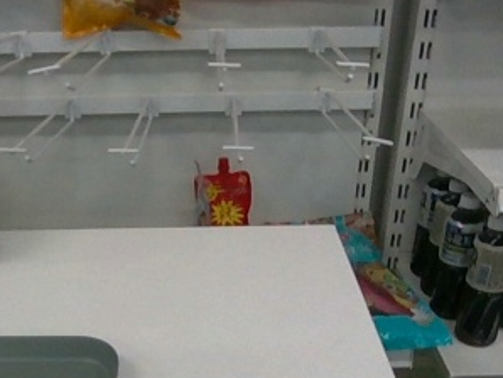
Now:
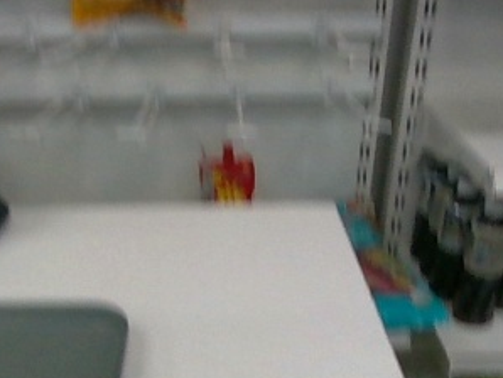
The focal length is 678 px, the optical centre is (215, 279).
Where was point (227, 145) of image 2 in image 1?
[222, 160]
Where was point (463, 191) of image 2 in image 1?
[465, 206]
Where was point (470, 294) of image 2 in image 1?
[472, 313]
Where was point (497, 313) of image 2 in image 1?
[500, 332]
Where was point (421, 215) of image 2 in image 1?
[421, 230]
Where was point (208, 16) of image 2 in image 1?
[203, 28]
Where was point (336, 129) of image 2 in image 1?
[334, 142]
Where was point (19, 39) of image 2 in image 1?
[8, 52]
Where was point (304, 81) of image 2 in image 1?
[301, 94]
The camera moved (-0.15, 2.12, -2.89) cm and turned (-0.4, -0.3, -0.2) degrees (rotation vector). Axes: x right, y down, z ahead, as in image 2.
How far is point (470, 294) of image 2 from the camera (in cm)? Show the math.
In image 1: (472, 313)
Lens distortion: small
Without the rotation = (472, 313) rotated by (0.4, 0.3, 0.2) degrees = (476, 309)
Parallax in y = 309 − 294 = 15 px
Pixels from centre = 309 − 279 = 30 px
Depth = (focal length × move down − pixels from centre × move ahead) / parallax = (678 × 2.12 − 30 × (-2.89)) / 15 = (1437.36 − (-86.7)) / 15 = 1524.06 / 15 = 101.6 cm
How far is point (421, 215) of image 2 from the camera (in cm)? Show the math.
In image 1: (421, 230)
Lens distortion: small
Without the rotation = (421, 230) rotated by (0.4, 0.3, 0.2) degrees = (425, 226)
Parallax in y = 226 − 215 = 11 px
Pixels from centre = 226 − 279 = -53 px
Depth = (focal length × move down − pixels from centre × move ahead) / parallax = (678 × 2.12 − (-53) × (-2.89)) / 11 = (1437.36 − 153.17) / 11 = 1284.19 / 11 = 116.7 cm
